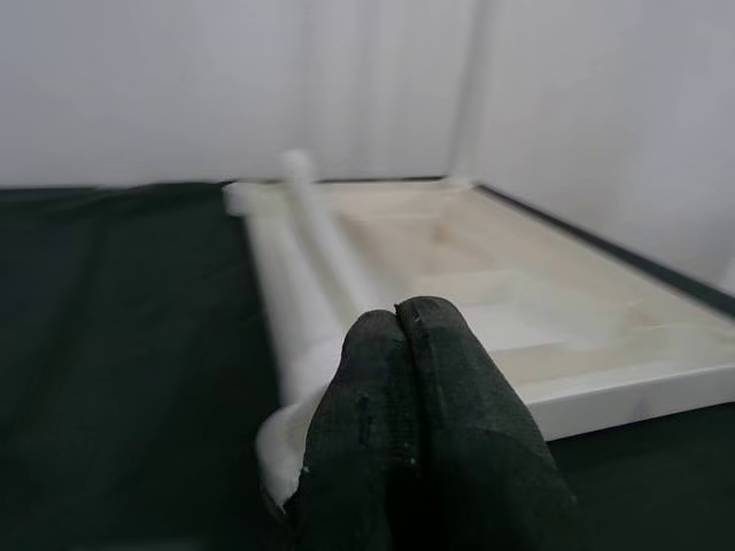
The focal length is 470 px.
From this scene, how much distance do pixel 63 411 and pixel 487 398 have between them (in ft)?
1.032

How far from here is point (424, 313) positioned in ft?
0.266

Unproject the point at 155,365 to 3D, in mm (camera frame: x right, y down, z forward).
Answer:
(-157, 65, 334)

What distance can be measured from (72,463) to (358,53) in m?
0.676

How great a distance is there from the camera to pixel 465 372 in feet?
0.218

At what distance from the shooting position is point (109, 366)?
0.329 metres

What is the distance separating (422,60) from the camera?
765 millimetres

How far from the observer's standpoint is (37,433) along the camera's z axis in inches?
10.72

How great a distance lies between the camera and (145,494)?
243mm

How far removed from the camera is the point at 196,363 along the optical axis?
33.8 cm

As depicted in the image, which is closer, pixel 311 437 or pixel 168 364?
pixel 311 437

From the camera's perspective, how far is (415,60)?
762 millimetres

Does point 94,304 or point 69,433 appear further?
point 94,304

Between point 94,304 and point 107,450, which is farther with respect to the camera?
point 94,304

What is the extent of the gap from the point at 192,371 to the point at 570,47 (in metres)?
0.817

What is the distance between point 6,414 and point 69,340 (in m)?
0.079

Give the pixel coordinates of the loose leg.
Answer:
[288,286]

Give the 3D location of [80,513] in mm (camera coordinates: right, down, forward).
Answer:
(-146, 118, 230)
